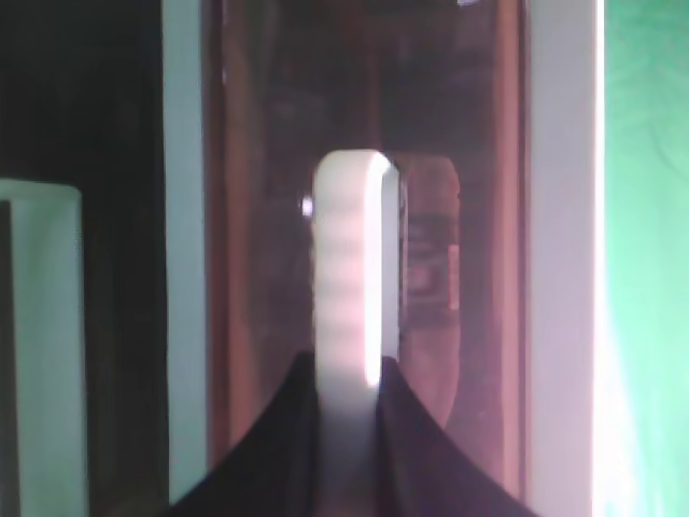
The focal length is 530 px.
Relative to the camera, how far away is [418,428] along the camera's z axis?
86mm

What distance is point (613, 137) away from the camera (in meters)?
0.333

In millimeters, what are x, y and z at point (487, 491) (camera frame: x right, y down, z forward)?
(18, 33, 70)

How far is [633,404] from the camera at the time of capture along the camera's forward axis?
32.9 centimetres

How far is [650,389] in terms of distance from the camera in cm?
32.6

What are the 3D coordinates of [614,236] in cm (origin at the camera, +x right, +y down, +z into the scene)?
(16.6, -0.2, 33.1)

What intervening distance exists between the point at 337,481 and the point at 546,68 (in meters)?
0.094

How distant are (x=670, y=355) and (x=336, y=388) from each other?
30.5 centimetres

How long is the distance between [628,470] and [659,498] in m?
0.025

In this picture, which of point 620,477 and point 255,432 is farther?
point 620,477

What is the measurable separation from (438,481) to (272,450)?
24 mm

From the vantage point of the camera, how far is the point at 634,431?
329 millimetres

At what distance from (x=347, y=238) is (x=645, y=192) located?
29.7 cm

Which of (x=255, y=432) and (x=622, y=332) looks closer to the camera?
(x=255, y=432)

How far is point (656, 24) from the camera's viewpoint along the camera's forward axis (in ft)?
1.087

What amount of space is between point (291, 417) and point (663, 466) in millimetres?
331

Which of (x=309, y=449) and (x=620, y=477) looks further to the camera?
(x=620, y=477)

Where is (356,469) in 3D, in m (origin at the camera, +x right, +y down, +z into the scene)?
(0.002, 0.042, 0.096)

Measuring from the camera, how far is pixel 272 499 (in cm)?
6.6

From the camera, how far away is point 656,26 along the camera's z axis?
0.332 metres

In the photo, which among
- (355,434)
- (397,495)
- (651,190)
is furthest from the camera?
(651,190)

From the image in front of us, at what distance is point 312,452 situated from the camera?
0.296 ft

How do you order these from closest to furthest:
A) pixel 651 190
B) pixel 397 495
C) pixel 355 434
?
1. pixel 397 495
2. pixel 355 434
3. pixel 651 190
